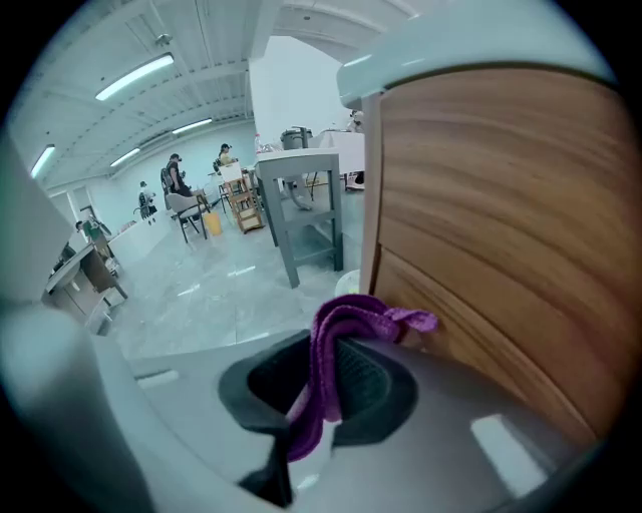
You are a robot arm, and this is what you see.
How far is the cloth at x=326, y=385 located from the grey bench at x=301, y=210? Give it in cm. Digits only.
95.2
The cloth at x=326, y=385 vs point x=262, y=300: is the first one farther from the camera?
Nope.
Give the depth of point x=336, y=126 relative to the camera. Give it in cm. Digits only.
276.5
